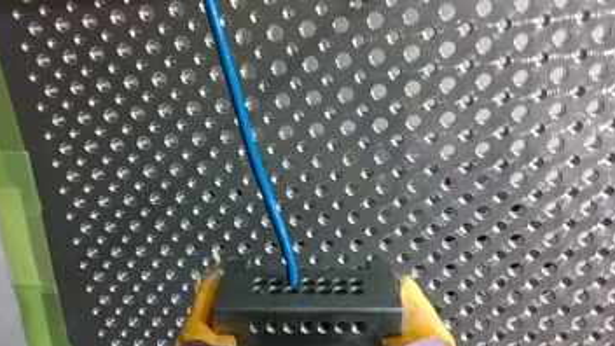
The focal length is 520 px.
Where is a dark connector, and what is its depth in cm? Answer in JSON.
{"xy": [308, 304], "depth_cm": 11.3}
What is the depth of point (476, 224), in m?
0.335
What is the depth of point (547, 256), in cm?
33.3
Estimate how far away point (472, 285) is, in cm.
35.0
